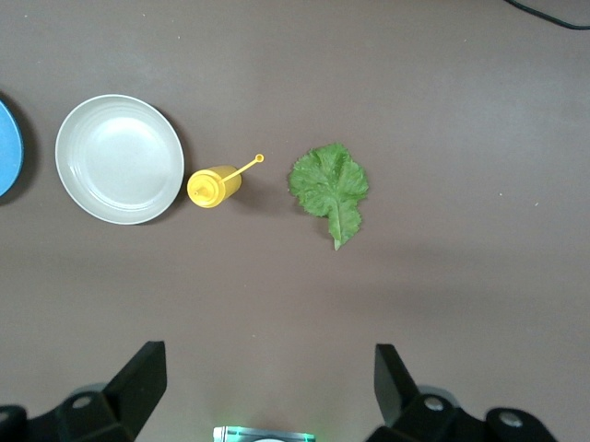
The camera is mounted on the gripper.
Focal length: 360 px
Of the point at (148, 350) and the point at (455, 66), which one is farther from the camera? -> The point at (455, 66)
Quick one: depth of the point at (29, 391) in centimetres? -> 65.8 cm
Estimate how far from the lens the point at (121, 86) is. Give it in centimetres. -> 54.7 cm
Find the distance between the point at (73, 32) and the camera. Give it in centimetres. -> 53.1 cm
